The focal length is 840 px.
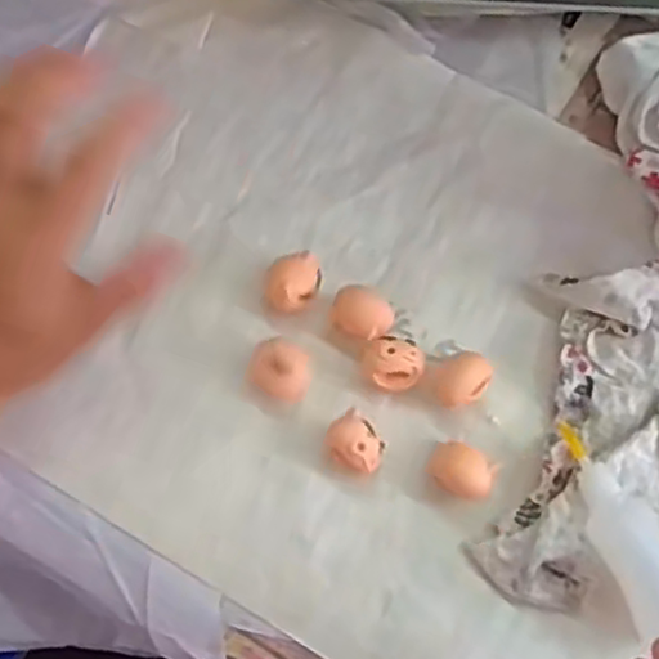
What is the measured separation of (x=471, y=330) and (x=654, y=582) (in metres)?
0.143

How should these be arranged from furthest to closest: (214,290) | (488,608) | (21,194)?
(214,290)
(488,608)
(21,194)

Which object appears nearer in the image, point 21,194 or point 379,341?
point 21,194

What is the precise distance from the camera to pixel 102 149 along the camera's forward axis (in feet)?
1.127

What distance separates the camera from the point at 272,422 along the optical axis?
0.414 m

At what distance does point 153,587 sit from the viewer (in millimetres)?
394

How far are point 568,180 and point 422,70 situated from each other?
0.098 metres

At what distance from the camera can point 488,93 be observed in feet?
1.516

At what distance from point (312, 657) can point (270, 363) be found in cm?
13.8

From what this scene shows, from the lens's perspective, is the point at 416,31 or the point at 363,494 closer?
the point at 363,494

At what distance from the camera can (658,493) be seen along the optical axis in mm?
396

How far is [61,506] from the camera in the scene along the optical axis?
400mm

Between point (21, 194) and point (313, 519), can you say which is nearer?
point (21, 194)

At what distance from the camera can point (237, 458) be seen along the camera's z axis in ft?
1.342

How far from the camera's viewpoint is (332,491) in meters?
0.404

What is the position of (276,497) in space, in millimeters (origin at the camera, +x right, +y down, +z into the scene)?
(-26, 81, 403)

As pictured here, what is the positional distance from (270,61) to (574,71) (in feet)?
0.537

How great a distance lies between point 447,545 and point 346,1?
29.5 cm

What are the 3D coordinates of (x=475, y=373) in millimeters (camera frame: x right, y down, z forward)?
(68, 21, 399)

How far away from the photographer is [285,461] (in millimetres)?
408

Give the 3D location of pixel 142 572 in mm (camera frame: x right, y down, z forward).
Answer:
(-90, 117, 396)

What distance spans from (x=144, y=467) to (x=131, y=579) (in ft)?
0.177

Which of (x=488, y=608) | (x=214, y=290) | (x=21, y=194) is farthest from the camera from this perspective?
(x=214, y=290)
